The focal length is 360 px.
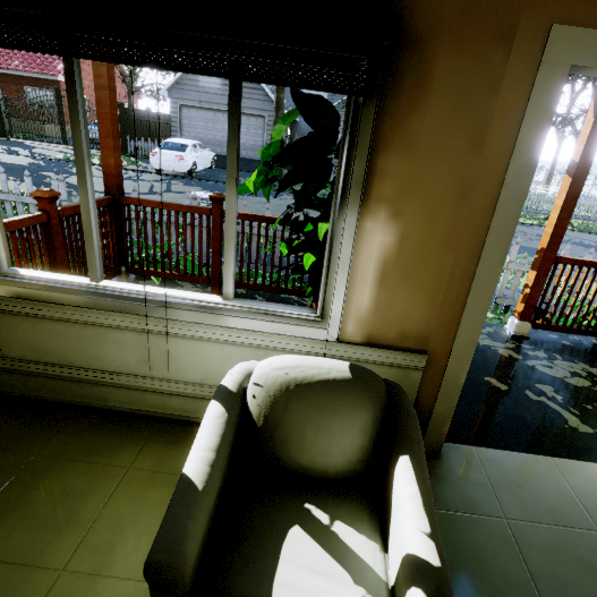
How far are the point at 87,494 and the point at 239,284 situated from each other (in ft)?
7.96

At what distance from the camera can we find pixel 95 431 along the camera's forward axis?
219 centimetres

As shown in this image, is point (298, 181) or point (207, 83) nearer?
point (298, 181)

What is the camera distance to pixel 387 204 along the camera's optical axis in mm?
1681

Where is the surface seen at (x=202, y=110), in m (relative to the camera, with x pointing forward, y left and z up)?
(20.98, 5.49, 10.86)

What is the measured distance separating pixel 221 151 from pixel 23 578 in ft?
74.9

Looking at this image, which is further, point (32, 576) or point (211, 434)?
point (32, 576)

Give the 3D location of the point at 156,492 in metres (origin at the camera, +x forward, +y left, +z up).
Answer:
(1.87, 0.70, -0.96)

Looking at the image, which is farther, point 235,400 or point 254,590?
point 235,400

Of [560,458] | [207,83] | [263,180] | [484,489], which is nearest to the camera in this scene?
[484,489]

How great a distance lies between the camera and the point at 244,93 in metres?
20.3

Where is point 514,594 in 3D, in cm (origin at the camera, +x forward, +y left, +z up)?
(156, -95, -129)

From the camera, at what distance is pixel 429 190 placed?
1.64 meters

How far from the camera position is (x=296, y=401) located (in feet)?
4.56

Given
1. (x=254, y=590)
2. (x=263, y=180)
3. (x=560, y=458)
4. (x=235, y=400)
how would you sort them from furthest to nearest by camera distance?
1. (x=263, y=180)
2. (x=560, y=458)
3. (x=235, y=400)
4. (x=254, y=590)

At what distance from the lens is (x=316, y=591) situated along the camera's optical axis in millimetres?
1092

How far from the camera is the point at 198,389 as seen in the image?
2206 millimetres

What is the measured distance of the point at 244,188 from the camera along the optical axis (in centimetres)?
302

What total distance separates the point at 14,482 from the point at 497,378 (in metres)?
3.34

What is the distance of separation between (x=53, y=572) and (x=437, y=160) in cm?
234

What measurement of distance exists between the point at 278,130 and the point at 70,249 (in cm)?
206

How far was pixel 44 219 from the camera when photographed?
113 inches

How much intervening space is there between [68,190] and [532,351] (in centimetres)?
1240
